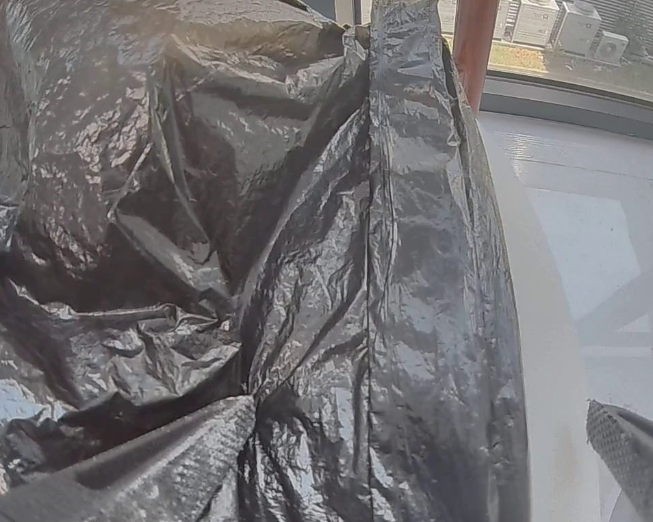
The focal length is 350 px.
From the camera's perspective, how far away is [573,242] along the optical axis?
0.58m

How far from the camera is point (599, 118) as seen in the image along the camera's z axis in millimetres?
637

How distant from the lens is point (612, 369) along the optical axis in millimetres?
460

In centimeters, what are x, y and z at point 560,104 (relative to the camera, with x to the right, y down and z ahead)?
(52.8, -36.5, 65.6)

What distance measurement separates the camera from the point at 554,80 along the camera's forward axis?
651 millimetres

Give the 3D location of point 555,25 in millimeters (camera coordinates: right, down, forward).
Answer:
(454, -495, 543)

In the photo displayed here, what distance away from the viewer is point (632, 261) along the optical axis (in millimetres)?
541

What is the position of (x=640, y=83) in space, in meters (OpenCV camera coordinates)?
(0.723, -0.423, 0.567)

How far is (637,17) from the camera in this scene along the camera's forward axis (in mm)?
449

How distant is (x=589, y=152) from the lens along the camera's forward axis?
0.65 meters

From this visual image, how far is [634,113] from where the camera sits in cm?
60.4

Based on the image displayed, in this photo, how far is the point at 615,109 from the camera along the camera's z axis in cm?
61.8

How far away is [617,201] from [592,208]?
0.08m

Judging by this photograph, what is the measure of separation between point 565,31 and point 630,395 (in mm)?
733
